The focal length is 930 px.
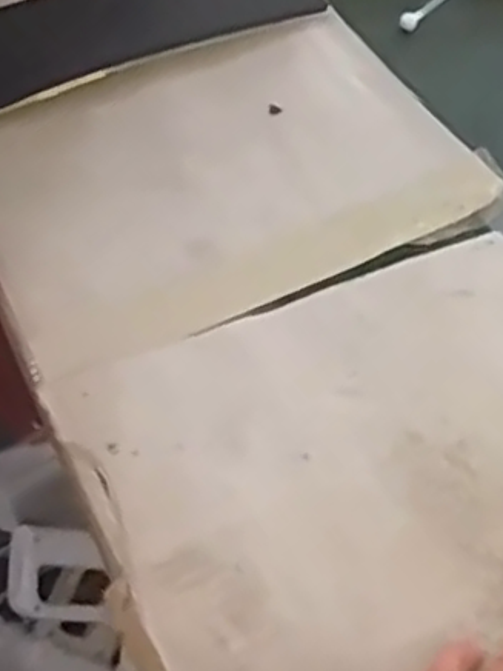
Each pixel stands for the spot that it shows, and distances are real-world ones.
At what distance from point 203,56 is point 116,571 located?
403mm

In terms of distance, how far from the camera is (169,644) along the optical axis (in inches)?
18.17

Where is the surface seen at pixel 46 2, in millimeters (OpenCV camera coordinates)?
(-171, -278, 750)

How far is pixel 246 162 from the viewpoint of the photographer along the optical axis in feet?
2.157

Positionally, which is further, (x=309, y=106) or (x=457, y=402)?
(x=309, y=106)

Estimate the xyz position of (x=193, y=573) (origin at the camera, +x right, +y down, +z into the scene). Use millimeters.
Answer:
(-29, 117, 485)

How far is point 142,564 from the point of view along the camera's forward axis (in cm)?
48.5

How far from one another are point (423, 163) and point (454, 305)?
124 mm

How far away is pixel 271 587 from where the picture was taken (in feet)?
1.588

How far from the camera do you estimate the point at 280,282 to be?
1.951 ft

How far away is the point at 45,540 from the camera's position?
960mm

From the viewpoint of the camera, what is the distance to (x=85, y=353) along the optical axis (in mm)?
554

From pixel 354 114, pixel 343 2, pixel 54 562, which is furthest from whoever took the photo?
pixel 54 562

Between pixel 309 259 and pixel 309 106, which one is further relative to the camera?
pixel 309 106

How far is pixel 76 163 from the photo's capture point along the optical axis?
0.642 meters

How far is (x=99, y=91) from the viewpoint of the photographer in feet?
2.220

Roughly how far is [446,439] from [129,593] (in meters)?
0.191

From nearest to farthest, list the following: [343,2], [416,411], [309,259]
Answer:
1. [416,411]
2. [309,259]
3. [343,2]

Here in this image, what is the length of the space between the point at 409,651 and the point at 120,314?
0.819ft

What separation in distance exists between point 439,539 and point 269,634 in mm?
101

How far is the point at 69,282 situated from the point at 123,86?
183mm

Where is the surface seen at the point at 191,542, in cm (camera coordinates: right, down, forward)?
(-3.1, 10.5, 49.5)

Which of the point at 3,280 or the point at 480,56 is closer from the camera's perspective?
the point at 3,280
